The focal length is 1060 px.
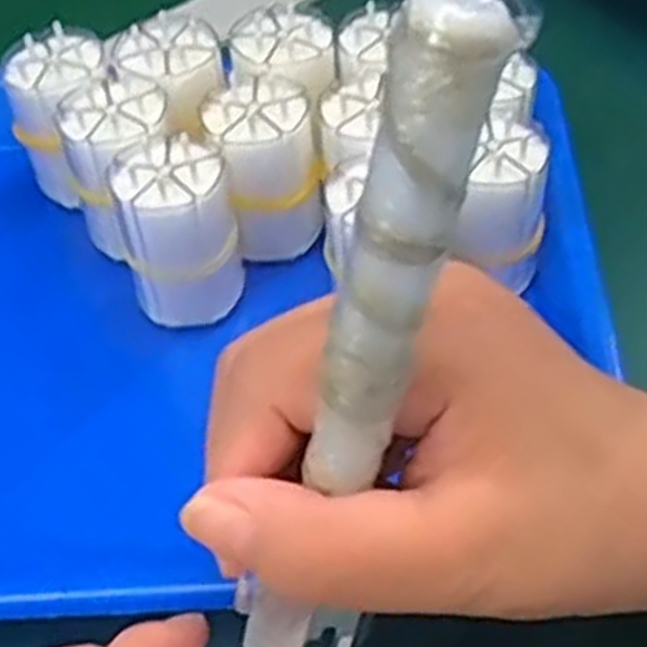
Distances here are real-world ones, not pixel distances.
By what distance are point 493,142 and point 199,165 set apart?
3.82 inches

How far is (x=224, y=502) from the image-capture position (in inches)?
8.27

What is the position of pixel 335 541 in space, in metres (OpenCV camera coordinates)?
(0.002, 0.043, 0.206)

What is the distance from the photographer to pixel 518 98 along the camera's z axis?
0.372m

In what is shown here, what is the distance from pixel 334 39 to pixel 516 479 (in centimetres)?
23.8

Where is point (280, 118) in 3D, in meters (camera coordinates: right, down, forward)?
(-0.015, -0.071, 0.374)

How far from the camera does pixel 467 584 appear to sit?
21.1 cm

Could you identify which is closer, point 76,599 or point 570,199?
point 76,599

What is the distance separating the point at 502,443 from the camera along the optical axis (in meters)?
0.209

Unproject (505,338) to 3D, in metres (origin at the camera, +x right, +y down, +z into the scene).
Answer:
(0.037, 0.003, 0.216)

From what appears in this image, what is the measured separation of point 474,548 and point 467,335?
43 millimetres

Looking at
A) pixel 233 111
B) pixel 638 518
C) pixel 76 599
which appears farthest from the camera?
pixel 233 111

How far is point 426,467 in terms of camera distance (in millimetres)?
218

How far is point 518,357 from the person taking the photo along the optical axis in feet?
0.704

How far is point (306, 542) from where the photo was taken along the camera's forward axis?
0.206 meters

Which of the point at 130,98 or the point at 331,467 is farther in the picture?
the point at 130,98

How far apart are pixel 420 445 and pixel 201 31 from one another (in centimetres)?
24.1

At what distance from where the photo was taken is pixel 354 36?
0.401 metres

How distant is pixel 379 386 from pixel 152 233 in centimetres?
17.3

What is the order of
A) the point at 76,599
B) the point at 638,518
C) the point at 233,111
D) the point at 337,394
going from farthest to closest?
the point at 233,111 > the point at 76,599 > the point at 638,518 > the point at 337,394

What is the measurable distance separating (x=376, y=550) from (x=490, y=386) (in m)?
0.039

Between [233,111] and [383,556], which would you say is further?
[233,111]

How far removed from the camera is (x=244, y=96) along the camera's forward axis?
380 millimetres
